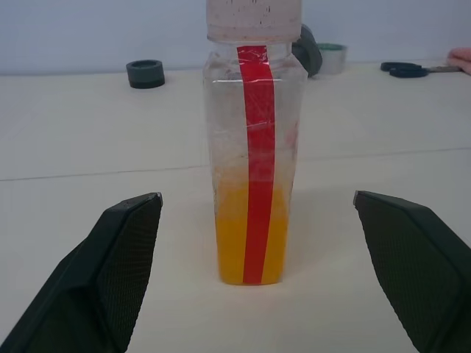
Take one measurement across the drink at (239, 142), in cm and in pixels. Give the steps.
True size: about 4.2 cm
Edge pixels: (208, 142), (297, 142)
Apparent size = 297 - 208 = 89 px
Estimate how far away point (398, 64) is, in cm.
56.7
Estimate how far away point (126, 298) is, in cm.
6.9
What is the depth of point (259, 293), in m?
0.178
